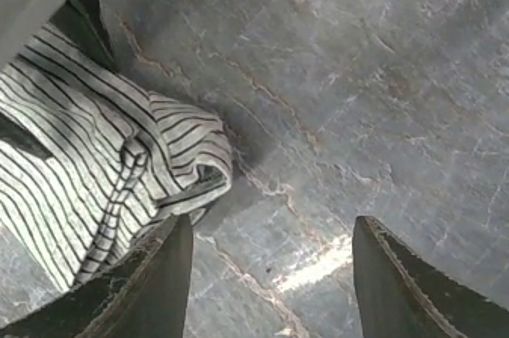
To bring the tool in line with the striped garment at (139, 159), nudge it left.
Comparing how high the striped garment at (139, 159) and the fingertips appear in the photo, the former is higher.
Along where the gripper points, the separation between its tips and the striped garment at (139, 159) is 75 millimetres.
